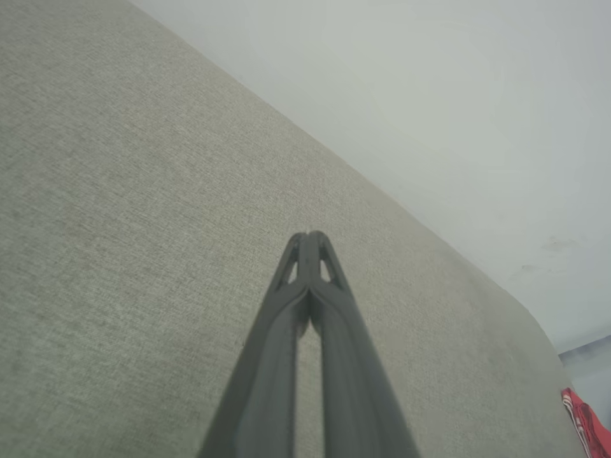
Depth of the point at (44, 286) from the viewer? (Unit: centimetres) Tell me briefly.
The camera is separated from the point at (44, 286) by 14.5 cm.
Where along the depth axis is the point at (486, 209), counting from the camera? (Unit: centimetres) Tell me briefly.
Along the camera's viewing axis, the point at (486, 209) is 70.7 cm out.
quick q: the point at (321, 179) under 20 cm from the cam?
no
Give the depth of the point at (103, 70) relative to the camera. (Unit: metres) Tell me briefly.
Seen from the camera, the point at (103, 70) lies at a depth of 0.249 m.
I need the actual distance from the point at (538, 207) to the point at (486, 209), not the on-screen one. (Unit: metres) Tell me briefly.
Measured point to point, the point at (538, 207) and the point at (486, 209) are 0.118 m apart.
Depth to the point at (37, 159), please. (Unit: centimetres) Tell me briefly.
The distance from the camera to the point at (37, 159) is 17.4 cm.
